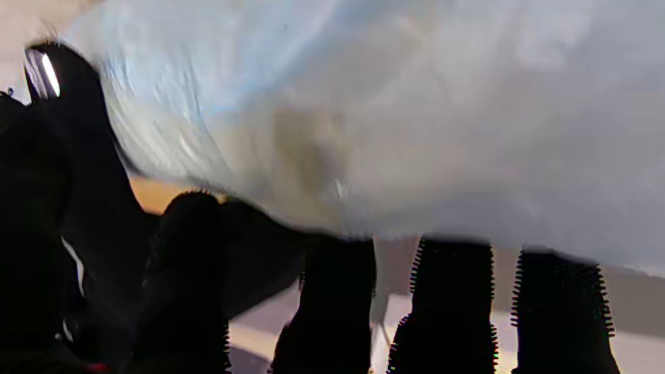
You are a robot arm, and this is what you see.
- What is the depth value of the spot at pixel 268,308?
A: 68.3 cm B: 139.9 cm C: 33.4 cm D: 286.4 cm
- A
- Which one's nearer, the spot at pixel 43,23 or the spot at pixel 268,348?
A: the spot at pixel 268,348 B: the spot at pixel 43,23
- B
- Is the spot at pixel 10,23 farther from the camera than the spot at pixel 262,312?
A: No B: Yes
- A
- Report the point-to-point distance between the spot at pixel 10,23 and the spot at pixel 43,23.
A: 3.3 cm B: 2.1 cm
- B
